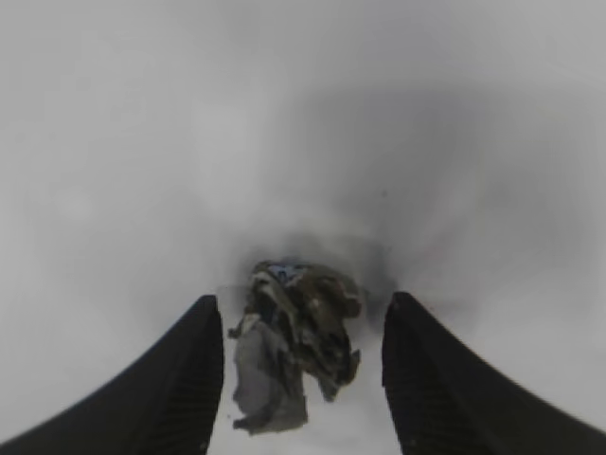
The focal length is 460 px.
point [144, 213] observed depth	11.8 centimetres
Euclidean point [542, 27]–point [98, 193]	10.7 centimetres
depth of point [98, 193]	11.7 centimetres
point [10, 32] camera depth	10.2 centimetres
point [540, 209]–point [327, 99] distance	5.6 centimetres
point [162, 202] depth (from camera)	11.6 centimetres
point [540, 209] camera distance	11.0 centimetres
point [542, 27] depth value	9.4 centimetres
